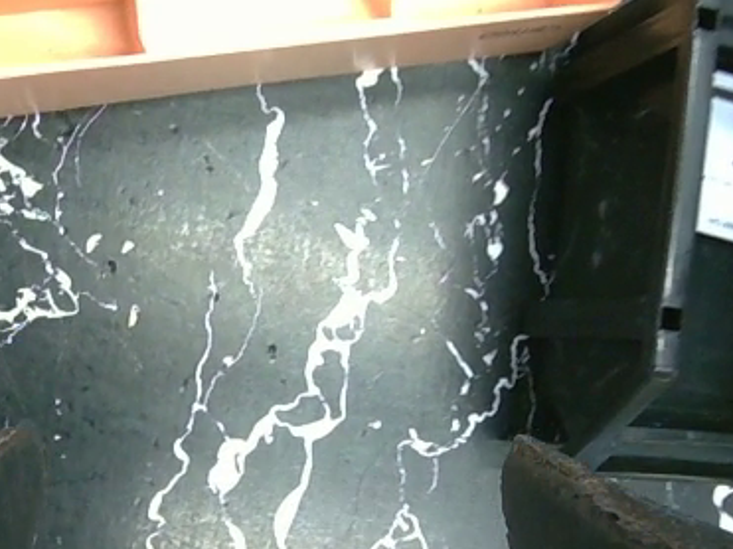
At what distance from the camera does the spot at x=283, y=188 appear?

Its depth is about 28.4 cm.

In this picture, how far from the camera is the spot at x=247, y=419?

27.4 cm, roughly.

From where this photo was taken, how far away is the spot at x=208, y=443?

Roughly 26.9 cm.

distance from camera to the spot at x=581, y=390?

I'd estimate 27.4 cm.

